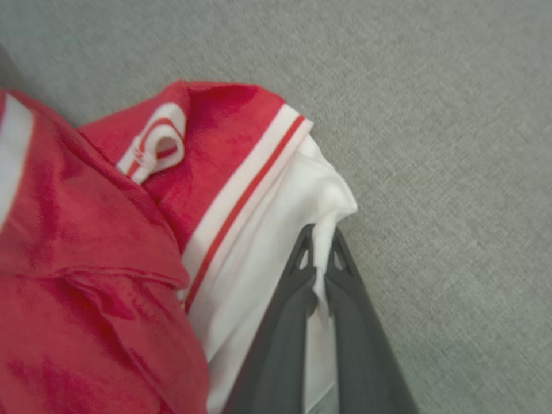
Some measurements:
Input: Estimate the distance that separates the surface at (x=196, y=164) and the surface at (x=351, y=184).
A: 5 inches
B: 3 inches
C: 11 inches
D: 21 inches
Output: B
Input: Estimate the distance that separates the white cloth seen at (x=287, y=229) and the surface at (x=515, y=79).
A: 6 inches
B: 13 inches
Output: A
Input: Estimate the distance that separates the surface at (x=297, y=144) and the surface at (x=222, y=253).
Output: 2 inches
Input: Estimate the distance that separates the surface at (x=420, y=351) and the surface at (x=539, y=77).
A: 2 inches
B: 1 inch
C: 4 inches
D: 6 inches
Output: D
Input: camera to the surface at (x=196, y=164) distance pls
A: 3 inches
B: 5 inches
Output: B
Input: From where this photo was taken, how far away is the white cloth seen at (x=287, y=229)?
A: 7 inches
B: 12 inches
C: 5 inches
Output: C
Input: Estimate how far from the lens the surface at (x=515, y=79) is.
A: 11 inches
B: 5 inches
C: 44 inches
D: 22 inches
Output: B
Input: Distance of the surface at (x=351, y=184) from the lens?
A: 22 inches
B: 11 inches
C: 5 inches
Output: C
